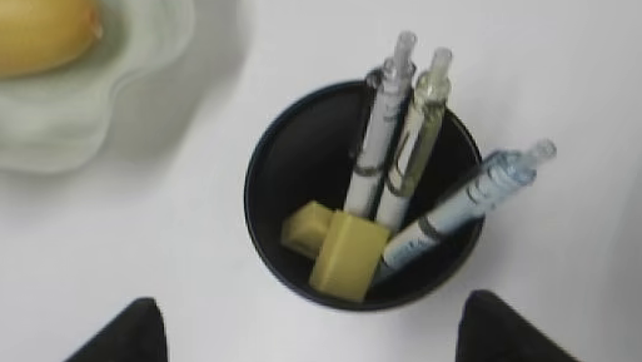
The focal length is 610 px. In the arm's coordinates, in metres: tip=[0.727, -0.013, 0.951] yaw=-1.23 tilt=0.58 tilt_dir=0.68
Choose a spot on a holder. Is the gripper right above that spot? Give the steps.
Holder: at (292, 162)
Spot straight below the gripper: (367, 317)
Gap right in the image ≈ -0.030 m
Gap up in the image ≈ 0.061 m
Image right, in the arm's axes = (cos(yaw), sin(yaw)) = (cos(-1.23), sin(-1.23)) = (0.334, -0.942)
Image up, in the arm's axes = (-sin(yaw), cos(yaw)) = (0.942, 0.334)
Move = gap right · image right + gap up · image up = -0.030 · (0.334, -0.942) + 0.061 · (0.942, 0.334) = (0.047, 0.049) m
New position = tip + move = (0.727, -0.013) + (0.047, 0.049) = (0.774, 0.036) m
Distance to move = √(0.047² + 0.049²) = 0.068 m
Lined up (within 0.02 m)? 0.068 ≥ 0.02, so no
